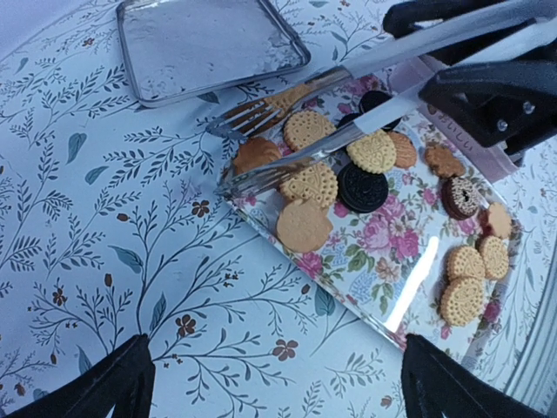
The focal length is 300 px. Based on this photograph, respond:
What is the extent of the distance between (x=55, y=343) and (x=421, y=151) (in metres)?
0.384

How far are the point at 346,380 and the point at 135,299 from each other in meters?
0.175

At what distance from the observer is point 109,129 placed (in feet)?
0.764

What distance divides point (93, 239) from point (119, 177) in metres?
0.056

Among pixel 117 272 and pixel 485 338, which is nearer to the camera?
pixel 117 272

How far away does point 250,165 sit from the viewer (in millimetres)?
223

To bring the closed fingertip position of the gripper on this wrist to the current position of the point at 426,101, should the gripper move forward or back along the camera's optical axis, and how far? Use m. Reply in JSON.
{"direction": "forward", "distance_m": 0.021}

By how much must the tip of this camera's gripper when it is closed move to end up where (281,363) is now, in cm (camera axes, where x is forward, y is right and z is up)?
(10.7, 0.4, -6.6)

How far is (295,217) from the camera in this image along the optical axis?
0.220m

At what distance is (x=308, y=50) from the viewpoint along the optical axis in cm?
28.9

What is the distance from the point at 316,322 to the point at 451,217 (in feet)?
0.569

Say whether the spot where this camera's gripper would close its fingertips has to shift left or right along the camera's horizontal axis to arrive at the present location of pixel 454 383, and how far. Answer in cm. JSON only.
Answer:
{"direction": "right", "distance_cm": 4.6}

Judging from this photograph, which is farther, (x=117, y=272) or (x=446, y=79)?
(x=117, y=272)

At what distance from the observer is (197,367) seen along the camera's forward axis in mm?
190

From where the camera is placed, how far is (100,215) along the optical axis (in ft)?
0.687

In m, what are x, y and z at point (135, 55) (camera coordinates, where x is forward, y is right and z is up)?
(0.259, -0.147, 0.157)

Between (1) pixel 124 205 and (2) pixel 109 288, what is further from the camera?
(1) pixel 124 205

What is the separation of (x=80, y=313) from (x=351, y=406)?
225mm

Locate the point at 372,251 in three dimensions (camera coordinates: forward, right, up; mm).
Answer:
(239, 81, -38)

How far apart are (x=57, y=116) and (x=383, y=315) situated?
35.0 cm

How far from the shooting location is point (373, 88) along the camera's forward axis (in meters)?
0.295

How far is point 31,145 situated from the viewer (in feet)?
0.698

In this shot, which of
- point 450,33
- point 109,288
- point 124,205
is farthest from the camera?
point 124,205

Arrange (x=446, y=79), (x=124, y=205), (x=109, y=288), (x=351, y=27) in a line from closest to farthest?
(x=446, y=79) → (x=109, y=288) → (x=124, y=205) → (x=351, y=27)

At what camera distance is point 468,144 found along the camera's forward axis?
0.899ft

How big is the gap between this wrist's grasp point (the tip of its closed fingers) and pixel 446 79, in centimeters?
12.5

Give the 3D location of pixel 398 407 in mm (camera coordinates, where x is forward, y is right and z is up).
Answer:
(202, 106, -175)
